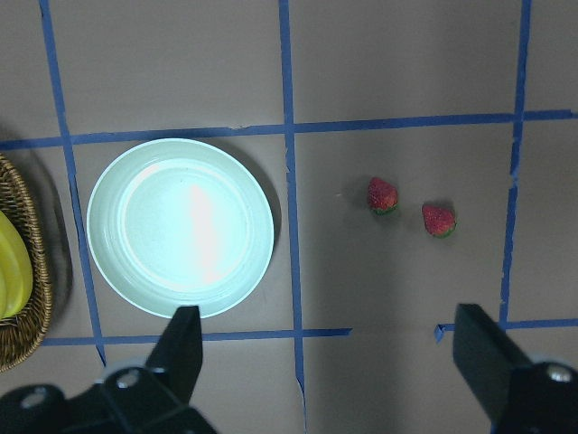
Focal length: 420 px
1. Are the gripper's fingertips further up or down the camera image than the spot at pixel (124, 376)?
In the camera image, the gripper's fingertips appear further up.
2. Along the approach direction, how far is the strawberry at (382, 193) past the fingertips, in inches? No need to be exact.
11 in or so.
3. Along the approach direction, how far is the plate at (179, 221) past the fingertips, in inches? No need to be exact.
12 in or so.
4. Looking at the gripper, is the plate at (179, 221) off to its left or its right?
Looks like left.
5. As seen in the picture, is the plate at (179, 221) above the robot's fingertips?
Yes.
